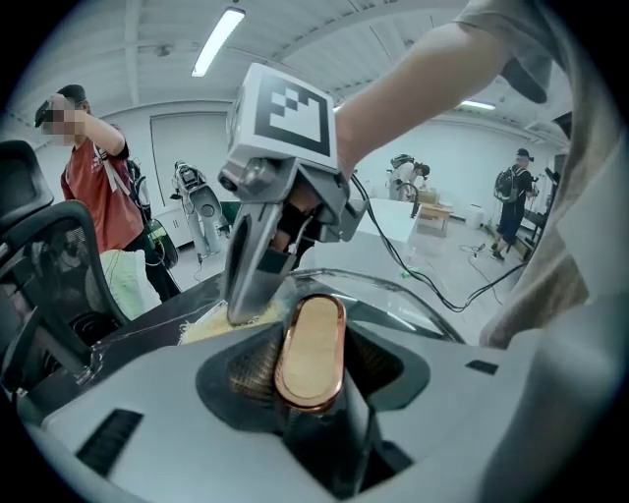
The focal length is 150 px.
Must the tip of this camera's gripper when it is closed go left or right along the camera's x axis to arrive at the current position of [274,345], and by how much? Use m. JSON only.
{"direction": "left", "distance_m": 0.031}

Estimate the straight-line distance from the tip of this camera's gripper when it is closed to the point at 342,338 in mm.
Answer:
34

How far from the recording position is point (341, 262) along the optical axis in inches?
45.60

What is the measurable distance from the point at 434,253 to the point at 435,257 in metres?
0.104

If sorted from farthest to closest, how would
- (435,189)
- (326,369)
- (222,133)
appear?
(435,189) → (222,133) → (326,369)

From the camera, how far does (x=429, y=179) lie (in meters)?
2.943

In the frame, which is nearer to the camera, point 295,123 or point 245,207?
point 295,123

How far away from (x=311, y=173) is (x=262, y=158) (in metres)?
0.031

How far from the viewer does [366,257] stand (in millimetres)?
989

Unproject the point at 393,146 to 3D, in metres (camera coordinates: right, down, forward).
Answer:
(2.179, -2.819, 3.246)

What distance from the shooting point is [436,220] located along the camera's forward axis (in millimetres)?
2571

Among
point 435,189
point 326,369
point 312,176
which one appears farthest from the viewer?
point 435,189

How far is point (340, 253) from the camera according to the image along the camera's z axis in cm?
113.1

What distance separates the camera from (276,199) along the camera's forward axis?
8.1 cm

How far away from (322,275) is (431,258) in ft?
6.760

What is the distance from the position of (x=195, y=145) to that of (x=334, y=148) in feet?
11.708

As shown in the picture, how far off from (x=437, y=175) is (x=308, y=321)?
451.7 centimetres

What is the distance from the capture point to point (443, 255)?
1.654 m

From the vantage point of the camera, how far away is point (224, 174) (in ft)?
0.331

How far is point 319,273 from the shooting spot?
0.240 metres

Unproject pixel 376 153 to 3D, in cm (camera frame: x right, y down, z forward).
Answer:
(182.4, -278.3, 361.9)

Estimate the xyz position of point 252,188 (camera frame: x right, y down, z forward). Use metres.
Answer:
(-0.042, -0.043, 0.093)

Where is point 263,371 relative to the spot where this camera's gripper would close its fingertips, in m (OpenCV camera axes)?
(-0.034, 0.012, -0.046)

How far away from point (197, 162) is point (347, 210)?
11.428 ft

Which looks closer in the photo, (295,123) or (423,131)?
(295,123)

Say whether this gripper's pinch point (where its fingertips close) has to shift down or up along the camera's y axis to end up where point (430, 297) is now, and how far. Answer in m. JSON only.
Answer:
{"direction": "down", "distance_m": 0.367}
